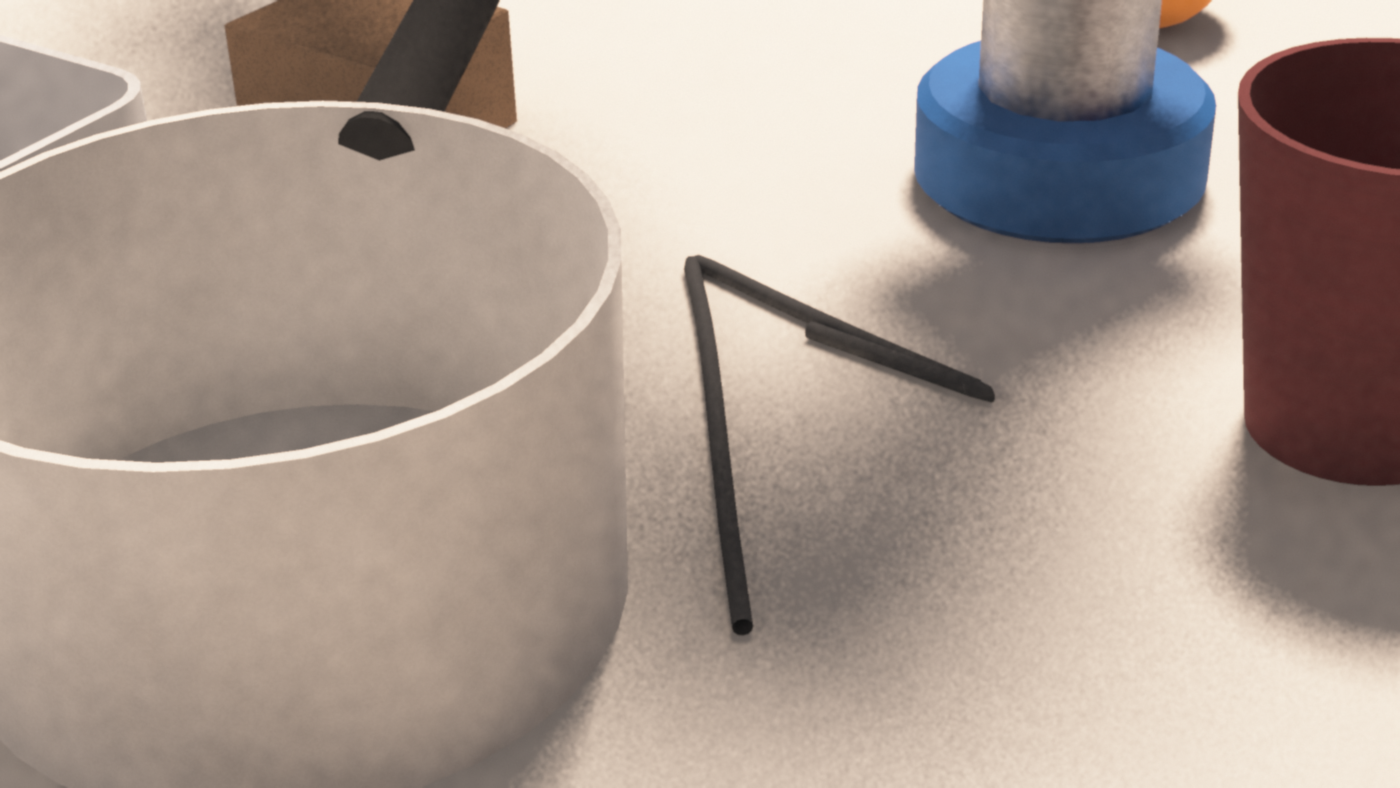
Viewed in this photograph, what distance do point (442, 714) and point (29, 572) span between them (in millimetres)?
93

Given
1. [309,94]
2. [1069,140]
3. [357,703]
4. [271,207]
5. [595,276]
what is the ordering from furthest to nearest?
[309,94]
[1069,140]
[271,207]
[595,276]
[357,703]

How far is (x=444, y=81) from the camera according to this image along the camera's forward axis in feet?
1.88

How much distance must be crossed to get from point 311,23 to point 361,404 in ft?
0.62

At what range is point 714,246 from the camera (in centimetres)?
68.0

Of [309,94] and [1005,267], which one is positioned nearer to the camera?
[1005,267]

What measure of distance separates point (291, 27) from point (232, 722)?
0.34 metres

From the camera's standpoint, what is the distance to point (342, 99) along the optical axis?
71.3 centimetres

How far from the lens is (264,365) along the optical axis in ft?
1.93

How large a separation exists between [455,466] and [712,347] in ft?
0.64

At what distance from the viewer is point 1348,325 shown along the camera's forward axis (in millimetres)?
531

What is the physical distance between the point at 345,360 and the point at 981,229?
0.712 feet

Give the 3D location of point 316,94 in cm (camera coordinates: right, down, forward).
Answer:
(-13.0, -10.2, 72.0)

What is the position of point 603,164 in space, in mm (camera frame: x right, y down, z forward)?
(-33, -79, 732)

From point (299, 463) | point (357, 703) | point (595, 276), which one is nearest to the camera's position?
point (299, 463)

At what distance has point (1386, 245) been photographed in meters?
0.51

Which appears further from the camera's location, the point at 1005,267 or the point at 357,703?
the point at 1005,267

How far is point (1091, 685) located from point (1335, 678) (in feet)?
0.19

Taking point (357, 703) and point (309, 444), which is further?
point (309, 444)

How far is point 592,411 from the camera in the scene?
0.47 metres

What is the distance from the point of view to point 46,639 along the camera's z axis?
44.7 cm

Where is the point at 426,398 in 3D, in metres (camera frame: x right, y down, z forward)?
(-0.077, 0.001, 0.593)

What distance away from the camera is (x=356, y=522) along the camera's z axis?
42.7cm
